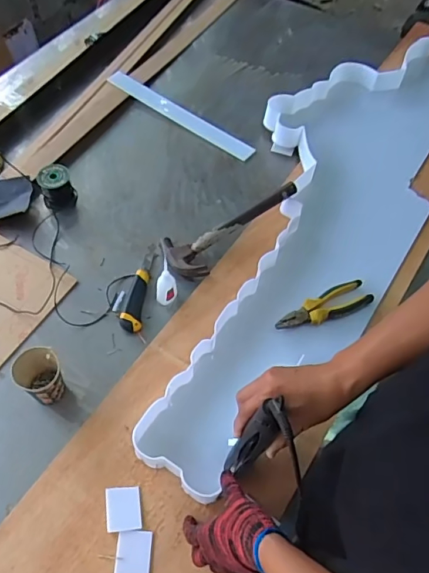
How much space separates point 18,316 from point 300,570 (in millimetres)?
644

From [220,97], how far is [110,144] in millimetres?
355

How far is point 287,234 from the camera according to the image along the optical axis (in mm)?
977

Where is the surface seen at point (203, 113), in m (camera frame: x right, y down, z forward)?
(-0.033, -0.452, 1.281)

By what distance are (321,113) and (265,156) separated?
0.688 ft

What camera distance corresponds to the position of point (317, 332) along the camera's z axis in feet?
2.90

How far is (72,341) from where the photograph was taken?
84.9 cm

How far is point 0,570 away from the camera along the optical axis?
2.020 feet

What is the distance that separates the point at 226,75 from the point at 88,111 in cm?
41.7

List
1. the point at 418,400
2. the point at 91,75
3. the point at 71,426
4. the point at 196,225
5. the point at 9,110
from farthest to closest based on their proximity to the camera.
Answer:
the point at 91,75
the point at 9,110
the point at 196,225
the point at 71,426
the point at 418,400

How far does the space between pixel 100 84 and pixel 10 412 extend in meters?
0.90

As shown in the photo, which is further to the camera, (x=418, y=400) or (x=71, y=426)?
(x=71, y=426)

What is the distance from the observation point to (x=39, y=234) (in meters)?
0.98

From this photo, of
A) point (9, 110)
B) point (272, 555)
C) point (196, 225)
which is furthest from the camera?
point (9, 110)

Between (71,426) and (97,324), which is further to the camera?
(97,324)

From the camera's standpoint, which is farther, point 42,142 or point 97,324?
point 42,142

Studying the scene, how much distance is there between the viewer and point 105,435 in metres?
0.73

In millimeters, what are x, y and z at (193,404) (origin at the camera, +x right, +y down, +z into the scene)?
(-36, 201, 785)

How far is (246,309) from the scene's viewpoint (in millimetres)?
895

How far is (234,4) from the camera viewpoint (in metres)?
1.58

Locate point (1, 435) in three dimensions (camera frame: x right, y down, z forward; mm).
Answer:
(-357, 250, 740)

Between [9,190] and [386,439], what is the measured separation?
2.998 feet

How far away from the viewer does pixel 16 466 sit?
0.71 metres
